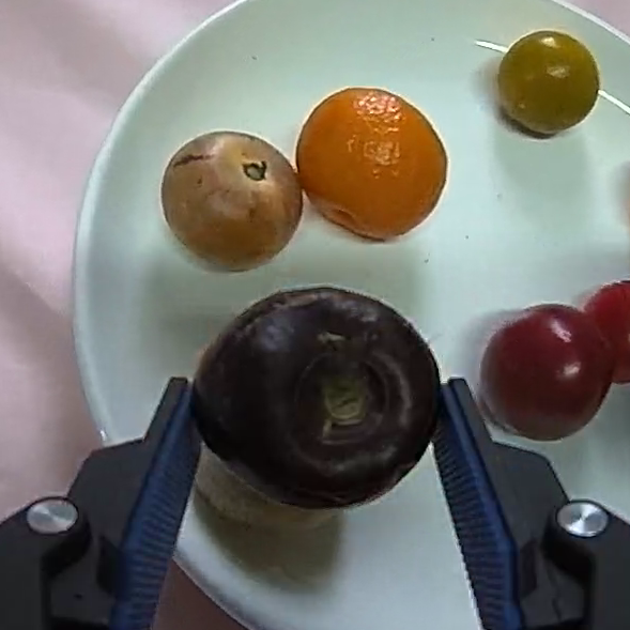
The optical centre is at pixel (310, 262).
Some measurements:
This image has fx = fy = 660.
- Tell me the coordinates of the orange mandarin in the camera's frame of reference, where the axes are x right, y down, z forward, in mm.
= [16, -19, 184]
